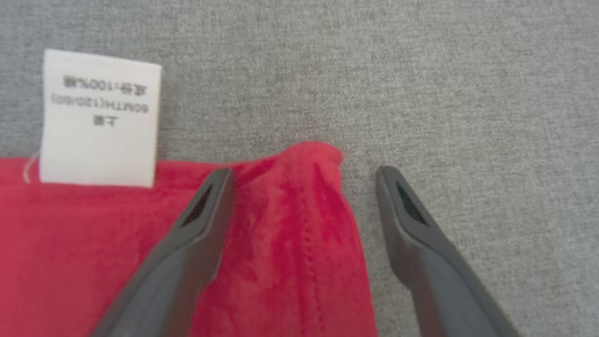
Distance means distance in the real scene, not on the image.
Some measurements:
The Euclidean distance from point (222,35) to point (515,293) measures 12.1 cm.
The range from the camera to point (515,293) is 10.4 cm.
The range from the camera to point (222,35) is 11.5 cm.
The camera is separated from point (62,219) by 9.7 cm.
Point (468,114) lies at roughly 11.7 cm from the camera.
